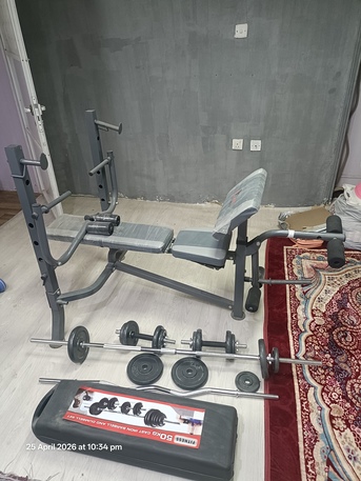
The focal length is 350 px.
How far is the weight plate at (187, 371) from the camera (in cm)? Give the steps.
Edge pixels: (170, 373), (208, 373)
Real size: about 18.8 cm
Size in pixels = 208 - 170 = 38 px
Depth = focal length * real size / size in pixels = 350 * 18.8 / 38 = 173.2 cm
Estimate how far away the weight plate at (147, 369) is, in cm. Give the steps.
Edge pixels: (126, 369), (163, 369)
Real size: about 19.0 cm
Size in pixels = 163 - 126 = 37 px
Depth = focal length * real size / size in pixels = 350 * 19.0 / 37 = 179.7 cm
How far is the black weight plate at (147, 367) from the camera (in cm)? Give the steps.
Edge pixels: (126, 369), (163, 369)
Real size: about 18.9 cm
Size in pixels = 163 - 126 = 37 px
Depth = focal length * real size / size in pixels = 350 * 18.9 / 37 = 178.8 cm
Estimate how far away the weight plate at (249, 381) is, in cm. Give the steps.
Edge pixels: (234, 382), (260, 382)
Real size: about 12.4 cm
Size in pixels = 260 - 234 = 26 px
Depth = focal length * real size / size in pixels = 350 * 12.4 / 26 = 166.9 cm
